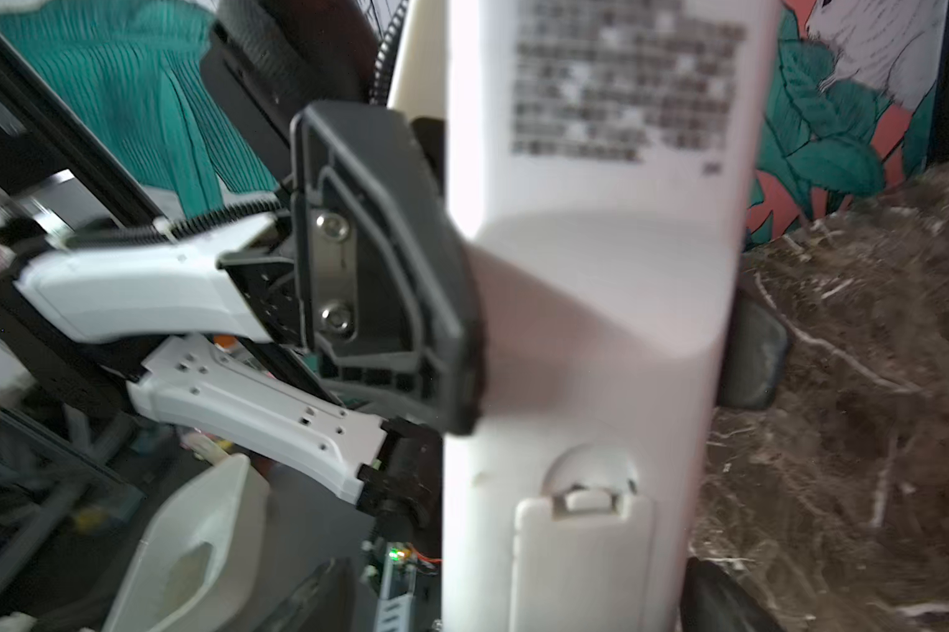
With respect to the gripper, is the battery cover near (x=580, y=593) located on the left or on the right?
Right
